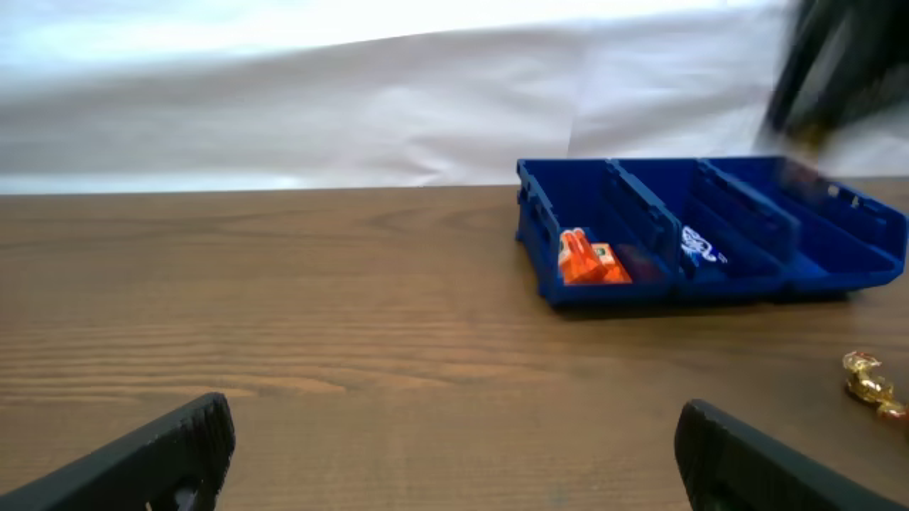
Measured from the fingertips, the gold candy is 36.0 centimetres away.
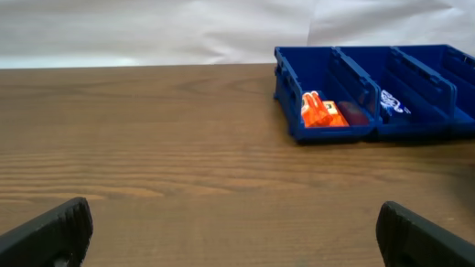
Measured from the fingertips, the blue plastic three-compartment tray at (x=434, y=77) is 40.4 centimetres away.
